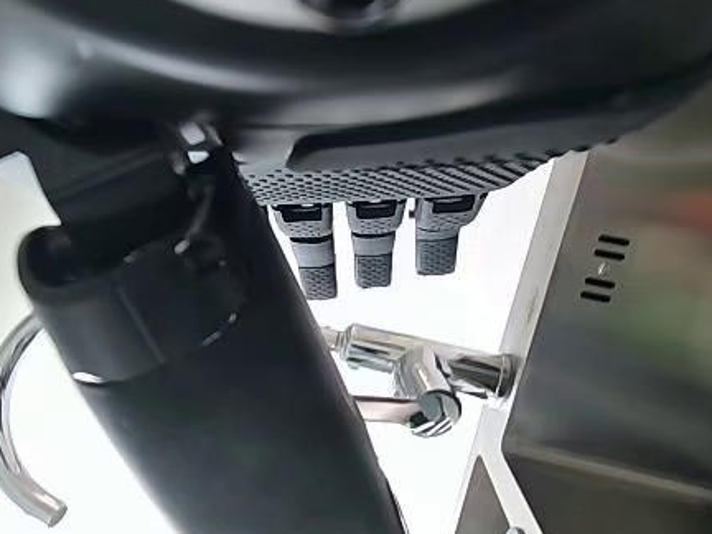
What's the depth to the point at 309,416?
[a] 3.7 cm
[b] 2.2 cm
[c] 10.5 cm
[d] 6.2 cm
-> d
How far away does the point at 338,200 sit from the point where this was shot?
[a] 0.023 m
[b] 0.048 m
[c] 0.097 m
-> c
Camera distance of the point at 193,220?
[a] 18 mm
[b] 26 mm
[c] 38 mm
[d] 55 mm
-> d
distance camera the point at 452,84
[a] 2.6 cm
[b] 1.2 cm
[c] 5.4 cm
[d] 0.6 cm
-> c
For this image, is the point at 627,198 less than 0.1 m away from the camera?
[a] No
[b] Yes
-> a
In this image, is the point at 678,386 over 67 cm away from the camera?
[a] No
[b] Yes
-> a
